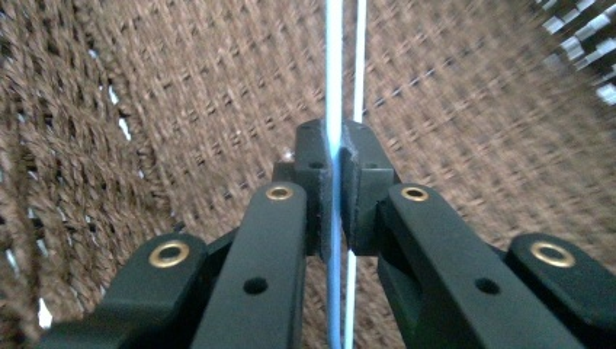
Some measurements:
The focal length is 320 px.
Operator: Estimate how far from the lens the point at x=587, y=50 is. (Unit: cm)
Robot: 17.5
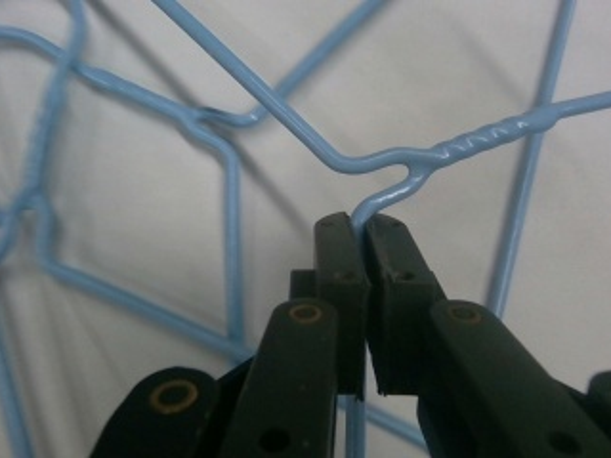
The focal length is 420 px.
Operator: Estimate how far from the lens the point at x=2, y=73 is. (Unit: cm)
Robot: 13.9
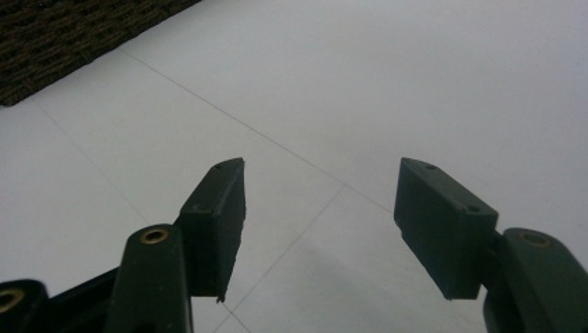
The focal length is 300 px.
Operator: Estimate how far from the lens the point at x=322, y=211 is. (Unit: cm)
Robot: 17.2
